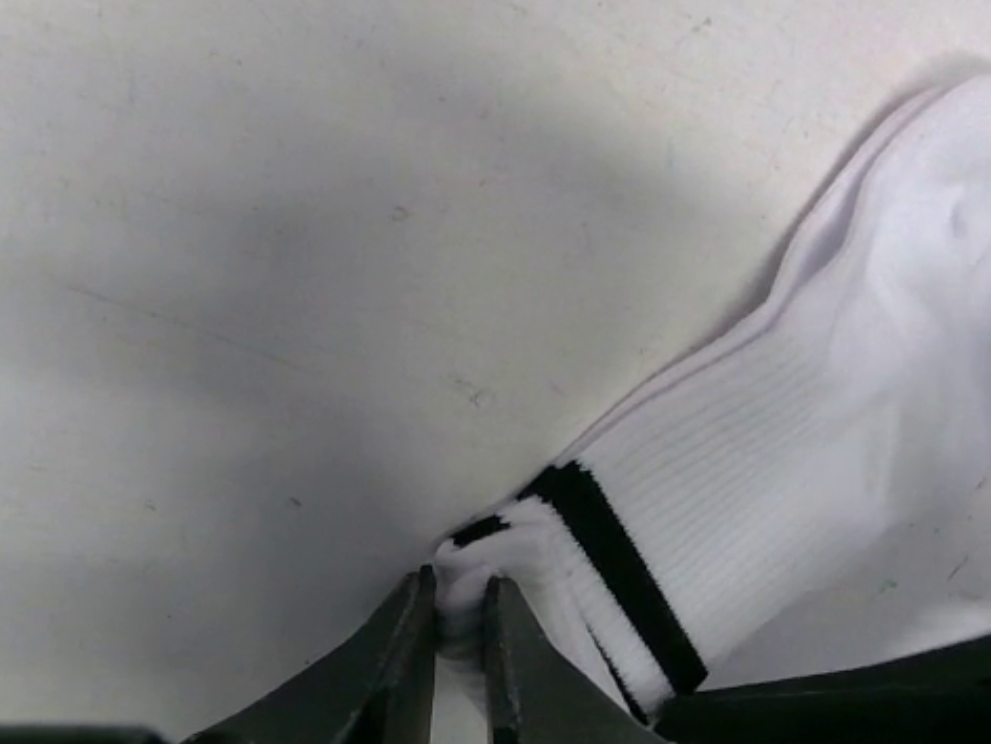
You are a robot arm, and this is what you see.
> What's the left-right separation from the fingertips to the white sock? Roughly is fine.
11 centimeters right.
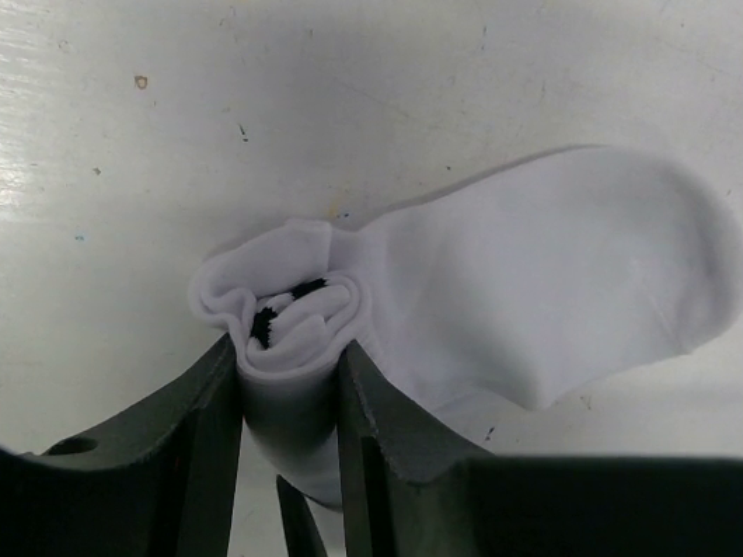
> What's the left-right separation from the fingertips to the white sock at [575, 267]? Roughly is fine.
9 centimeters right.
